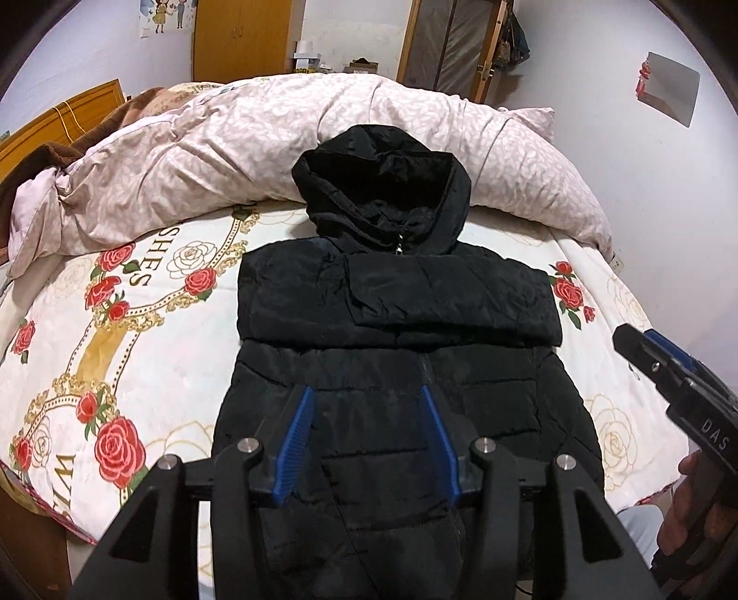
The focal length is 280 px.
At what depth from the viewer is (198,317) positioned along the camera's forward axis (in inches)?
15.08

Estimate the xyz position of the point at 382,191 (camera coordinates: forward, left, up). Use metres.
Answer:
(0.523, -0.035, 0.246)

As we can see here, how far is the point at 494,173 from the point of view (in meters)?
0.540

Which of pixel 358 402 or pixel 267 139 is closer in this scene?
pixel 358 402

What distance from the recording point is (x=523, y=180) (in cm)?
53.5

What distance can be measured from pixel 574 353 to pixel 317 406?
459mm

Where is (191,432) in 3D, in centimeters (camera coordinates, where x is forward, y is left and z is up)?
(27.6, 20.9, -14.0)

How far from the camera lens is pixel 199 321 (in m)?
0.380

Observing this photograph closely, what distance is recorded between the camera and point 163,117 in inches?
17.17

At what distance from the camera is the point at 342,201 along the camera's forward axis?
442mm

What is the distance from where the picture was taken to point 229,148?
1.494ft

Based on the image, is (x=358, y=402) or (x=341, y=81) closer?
(x=358, y=402)

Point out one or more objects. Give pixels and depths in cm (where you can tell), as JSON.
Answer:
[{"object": "rose-print bed sheet", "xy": [162, 323], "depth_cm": 36.5}, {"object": "bunched pink duvet", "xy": [208, 153], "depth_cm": 44.9}, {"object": "black hooded puffer jacket", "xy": [415, 300], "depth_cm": 35.5}, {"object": "wooden headboard", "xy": [56, 120]}]

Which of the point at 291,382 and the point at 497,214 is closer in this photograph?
the point at 291,382

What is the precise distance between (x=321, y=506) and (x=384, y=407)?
0.129 metres

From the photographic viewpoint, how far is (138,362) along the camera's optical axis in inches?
12.35

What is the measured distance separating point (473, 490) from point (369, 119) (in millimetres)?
654

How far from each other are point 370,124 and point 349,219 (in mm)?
227
